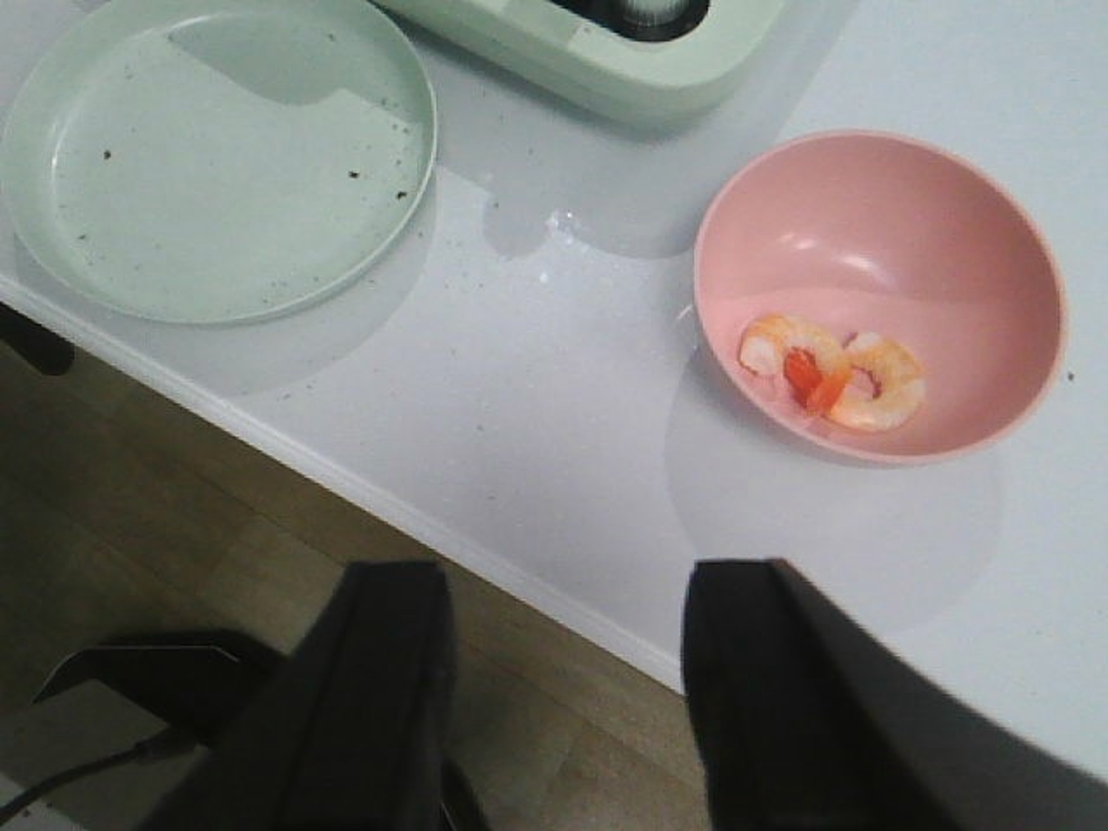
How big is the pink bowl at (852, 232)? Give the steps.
Real size ≈ 13.2 cm
Opposite edges: (696, 297), (1062, 297)
Size in the image = 1062 - 696 = 366 px
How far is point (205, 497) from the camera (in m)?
1.14
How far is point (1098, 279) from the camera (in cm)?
38.5
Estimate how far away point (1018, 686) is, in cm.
32.1
